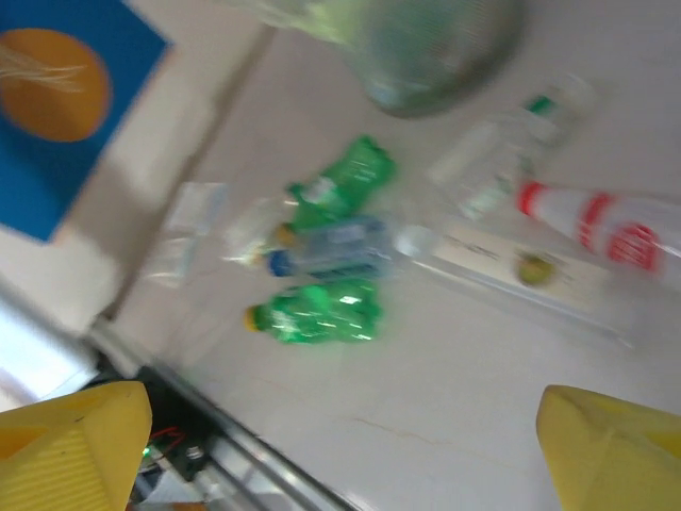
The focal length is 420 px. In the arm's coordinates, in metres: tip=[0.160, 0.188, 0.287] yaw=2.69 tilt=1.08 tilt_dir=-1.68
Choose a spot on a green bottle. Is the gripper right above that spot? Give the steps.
Green bottle: pixel (319, 312)
Where the gripper would land: (545, 467)
Offset right in the picture ≈ -0.166 m
Offset up in the picture ≈ 0.136 m
Picture right, in the arm's axes = (cos(yaw), sin(yaw)) = (cos(2.69), sin(2.69)) = (-0.900, 0.436)
Picture up, in the arm's axes = (-sin(yaw), cos(yaw)) = (-0.436, -0.900)
Move = offset right × picture right + offset up × picture up = -0.166 × (-0.900, 0.436) + 0.136 × (-0.436, -0.900) = (0.090, -0.195) m
Goal = tip + move = (0.160, 0.188) + (0.090, -0.195) = (0.250, -0.007) m
Length of the move = √(0.090² + (-0.195)²) = 0.215 m
Lined up (within 0.02 m)? 0.215 ≥ 0.02, so no
